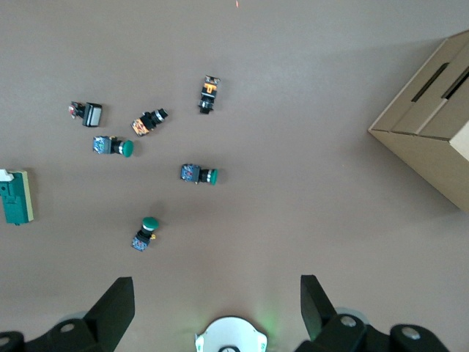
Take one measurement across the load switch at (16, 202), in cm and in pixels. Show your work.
True size ≈ 12.5 cm
Edge pixels: (11, 170), (20, 224)
Size in the image = √((20 − 11)² + (224 − 170)²) = 55 px
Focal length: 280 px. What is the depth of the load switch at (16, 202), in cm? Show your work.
Distance = focal length × true size / size in the image = 280 × 12.5 / 55 = 63.6 cm
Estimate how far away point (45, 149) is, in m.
0.642
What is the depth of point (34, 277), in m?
0.717
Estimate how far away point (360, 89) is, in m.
0.611
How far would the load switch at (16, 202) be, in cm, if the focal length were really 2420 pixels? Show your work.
Distance = focal length × true size / size in the image = 2420 × 12.5 / 55 = 550.0 cm
